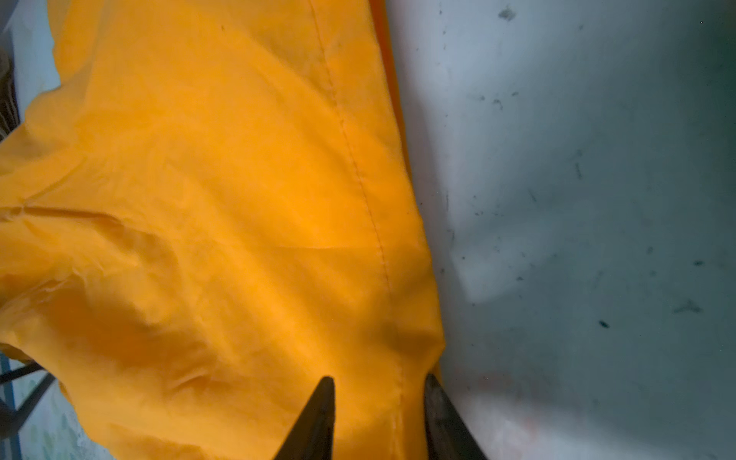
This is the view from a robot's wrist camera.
Q1. Estimate the camera's range to point (95, 153). Use centimeters.
A1. ~18.8 centimeters

Q2. Based on this photo, what's the distance between point (95, 153) and point (446, 340) (centimeters)?
A2. ~26.5 centimeters

Q3. How far away from the viewer does point (542, 246) sit (centimeters)?
A3. ~9.2 centimeters

Q4. Camera distance of point (665, 291) (centimeters)?
A4. ~7.9 centimeters

Q5. How far from the camera would you say point (225, 240) is (centimeters)?
A5. ~14.1 centimeters

Q6. For the log: distance between point (542, 246) and point (415, 310) (centimeters)?
A6. ~5.2 centimeters

Q7. From this vantage point, how far off is point (415, 310) (centimeters)?
A7. ~10.8 centimeters

